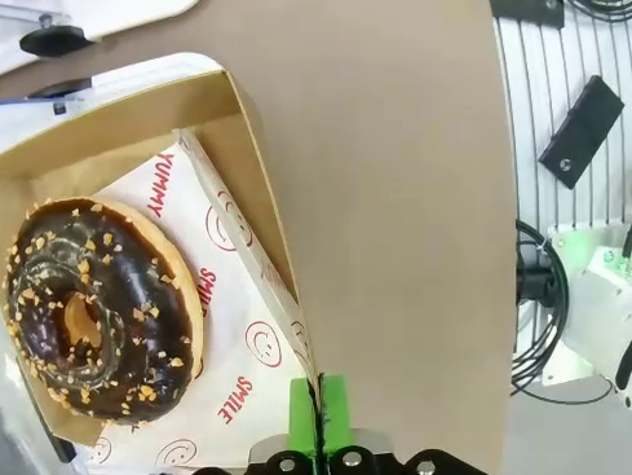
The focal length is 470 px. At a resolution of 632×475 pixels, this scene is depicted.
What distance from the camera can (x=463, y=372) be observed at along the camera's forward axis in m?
0.510

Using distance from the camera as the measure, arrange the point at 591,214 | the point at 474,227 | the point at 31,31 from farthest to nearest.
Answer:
the point at 591,214
the point at 474,227
the point at 31,31

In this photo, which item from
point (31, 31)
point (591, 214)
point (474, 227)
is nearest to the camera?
point (31, 31)

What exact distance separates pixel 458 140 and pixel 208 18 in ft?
0.841

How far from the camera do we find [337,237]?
0.445 meters

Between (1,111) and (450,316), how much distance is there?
498 millimetres

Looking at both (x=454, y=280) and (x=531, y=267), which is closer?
(x=454, y=280)

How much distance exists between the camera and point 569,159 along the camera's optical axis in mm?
616

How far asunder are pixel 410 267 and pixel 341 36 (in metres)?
0.230

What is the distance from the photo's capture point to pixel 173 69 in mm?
372

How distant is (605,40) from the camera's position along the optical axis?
580 millimetres

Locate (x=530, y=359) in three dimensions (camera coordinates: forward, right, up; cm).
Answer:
(71.0, 36.2, -19.4)

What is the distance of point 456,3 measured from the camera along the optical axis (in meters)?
0.402

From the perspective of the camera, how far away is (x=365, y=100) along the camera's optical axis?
0.416m

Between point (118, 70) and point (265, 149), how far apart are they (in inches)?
5.82

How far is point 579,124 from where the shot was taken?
1.984ft

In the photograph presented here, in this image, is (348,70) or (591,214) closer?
(348,70)

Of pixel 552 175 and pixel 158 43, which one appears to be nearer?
pixel 158 43

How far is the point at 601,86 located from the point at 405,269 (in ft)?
1.467

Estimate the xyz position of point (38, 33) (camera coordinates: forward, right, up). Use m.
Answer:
(0.333, -0.236, 0.185)

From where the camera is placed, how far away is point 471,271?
47.5 centimetres

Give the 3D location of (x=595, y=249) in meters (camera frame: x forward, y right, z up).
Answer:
(0.655, 0.443, -0.010)

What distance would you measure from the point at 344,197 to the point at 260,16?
182 millimetres
